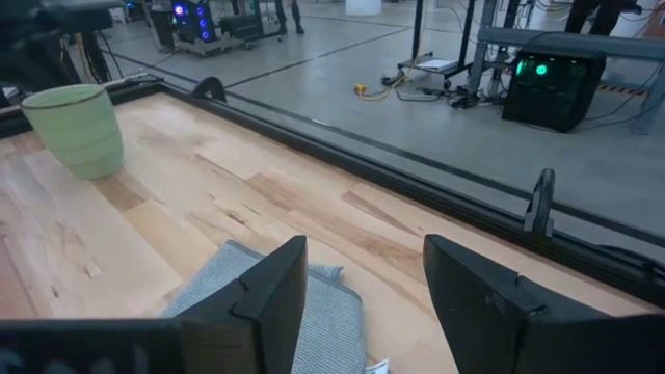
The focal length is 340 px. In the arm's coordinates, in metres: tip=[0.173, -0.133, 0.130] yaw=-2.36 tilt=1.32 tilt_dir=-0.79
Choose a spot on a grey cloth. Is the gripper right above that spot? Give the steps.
Grey cloth: pixel (330, 339)
Where the gripper would land: below the image
Gap right in the image: about -0.013 m
Gap up in the image: about 0.052 m
Image right, in the arm's axes = (cos(yaw), sin(yaw)) = (cos(-2.36), sin(-2.36)) = (-0.710, -0.704)
Image up, in the arm's axes = (-sin(yaw), cos(yaw)) = (0.704, -0.710)
Move = gap right * image right + gap up * image up = -0.013 * (-0.710, -0.704) + 0.052 * (0.704, -0.710) = (0.046, -0.028) m
New position = tip + move = (0.173, -0.133) + (0.046, -0.028) = (0.219, -0.161) m
Distance to move = sqrt(0.046^2 + (-0.028)^2) = 0.054 m
Lined up (within 0.02 m)? 0.054 >= 0.02, so no
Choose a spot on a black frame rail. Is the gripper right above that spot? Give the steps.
Black frame rail: pixel (624, 269)
Where the gripper would land: below the image
Gap right in the image: about 0.224 m
Gap up in the image: about 0.103 m
Image right, in the arm's axes = (cos(yaw), sin(yaw)) = (cos(-2.36), sin(-2.36)) = (-0.710, -0.704)
Image up, in the arm's axes = (-sin(yaw), cos(yaw)) = (0.704, -0.710)
Move = gap right * image right + gap up * image up = 0.224 * (-0.710, -0.704) + 0.103 * (0.704, -0.710) = (-0.087, -0.231) m
New position = tip + move = (0.173, -0.133) + (-0.087, -0.231) = (0.086, -0.364) m
Distance to move = sqrt((-0.087)^2 + (-0.231)^2) = 0.247 m
Lined up (within 0.02 m)? 0.247 >= 0.02, so no
